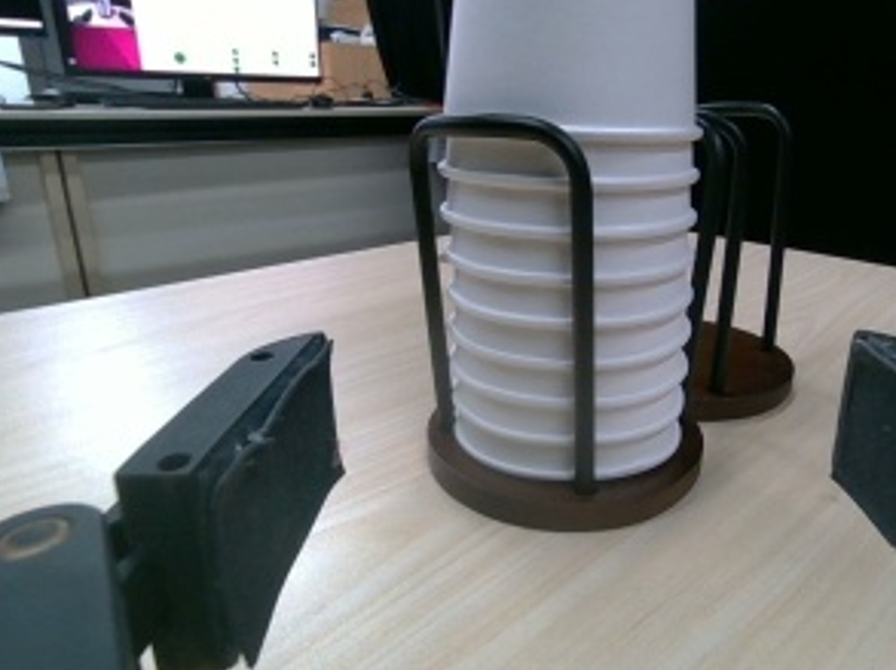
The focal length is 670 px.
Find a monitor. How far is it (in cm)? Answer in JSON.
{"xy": [197, 22], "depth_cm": 162.2}
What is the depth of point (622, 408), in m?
0.217
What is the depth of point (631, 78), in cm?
18.6
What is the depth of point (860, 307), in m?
0.455
